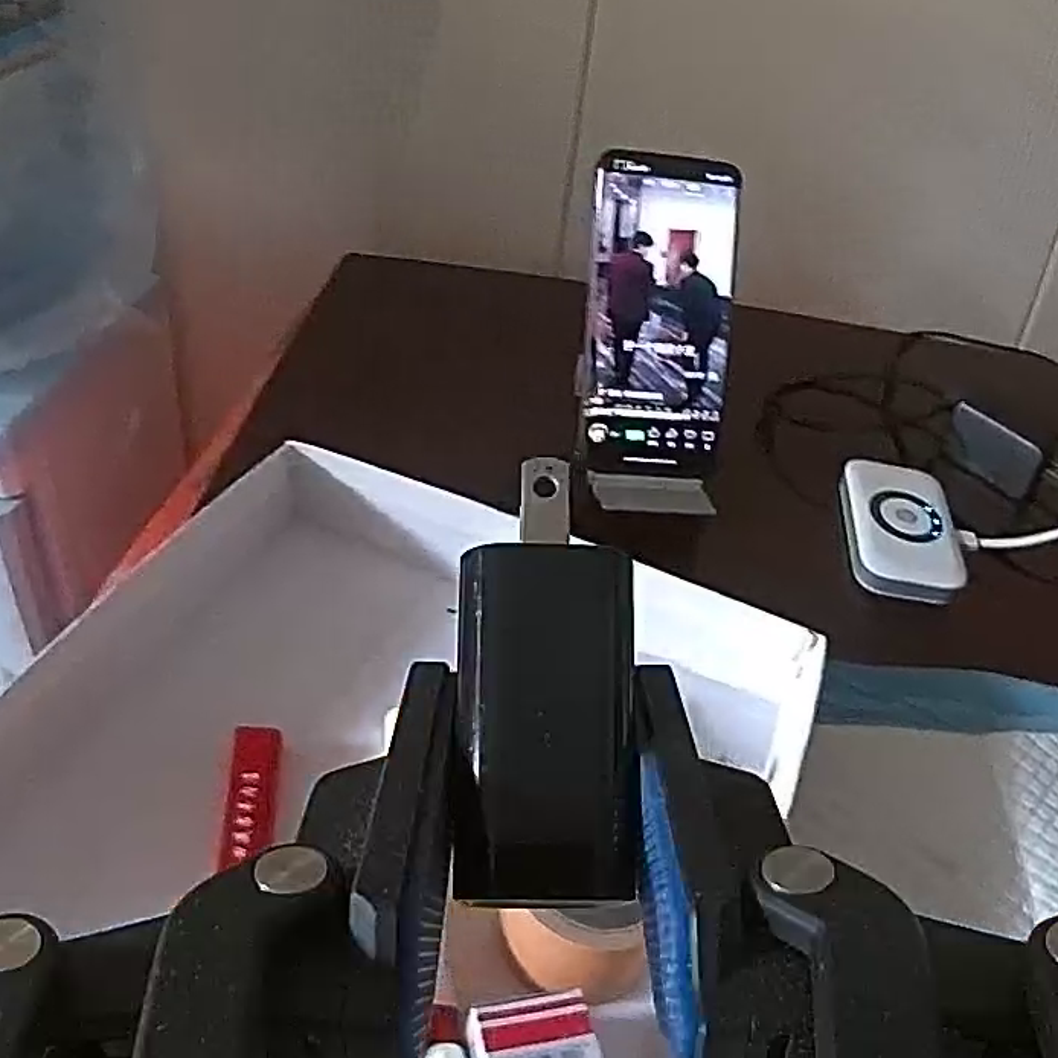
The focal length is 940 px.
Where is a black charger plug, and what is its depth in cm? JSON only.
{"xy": [543, 700], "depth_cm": 10.8}
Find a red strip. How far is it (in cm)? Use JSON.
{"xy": [253, 795], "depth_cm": 30.1}
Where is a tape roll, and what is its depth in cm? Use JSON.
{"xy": [570, 952], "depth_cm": 24.0}
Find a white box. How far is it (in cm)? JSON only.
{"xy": [121, 700], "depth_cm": 33.5}
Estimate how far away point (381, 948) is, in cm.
7.4
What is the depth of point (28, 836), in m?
0.281
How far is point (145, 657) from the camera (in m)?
0.350
